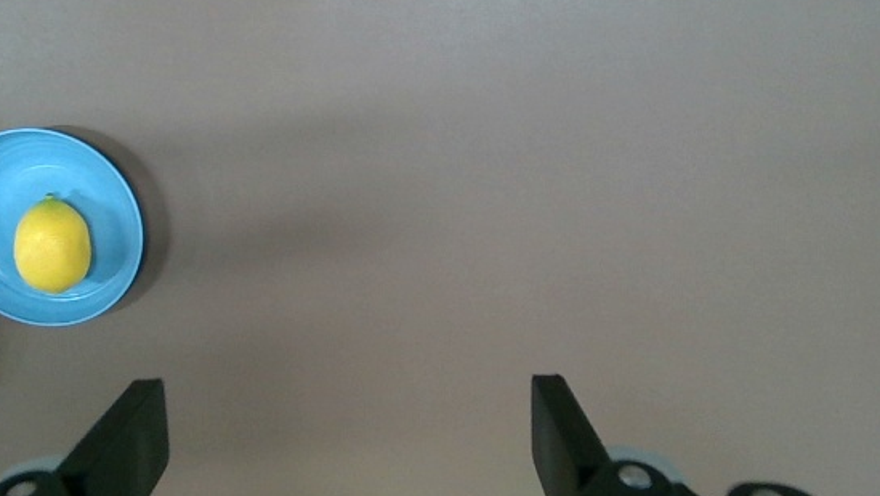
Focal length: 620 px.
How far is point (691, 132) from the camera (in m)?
0.588
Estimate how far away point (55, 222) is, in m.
0.565
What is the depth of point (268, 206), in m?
0.610
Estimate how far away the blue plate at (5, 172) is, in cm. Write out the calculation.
Physical size ≈ 19.5 cm
Edge pixels: (41, 130), (41, 325)
Apparent size = 325 - 130 = 195 px
Distance = focal length × physical size / apparent size = 620 × 19.5 / 195 = 62.0 cm
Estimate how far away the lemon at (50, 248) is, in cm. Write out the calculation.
Physical size ≈ 7.3 cm
Edge pixels: (22, 277), (82, 217)
Apparent size = √((82 - 22)² + (277 - 217)²) = 85 px
Distance = focal length × physical size / apparent size = 620 × 7.3 / 85 = 53.2 cm
